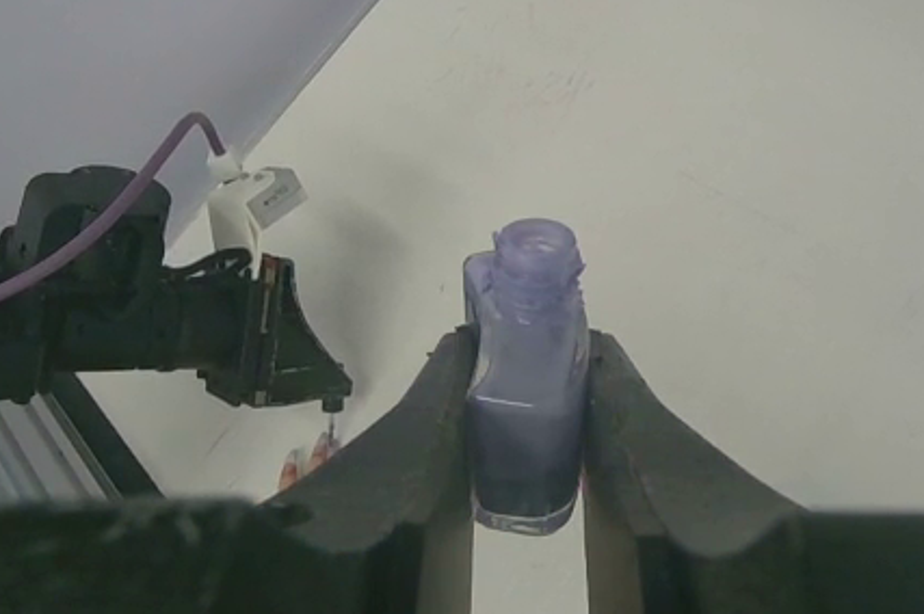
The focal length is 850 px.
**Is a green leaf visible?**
no

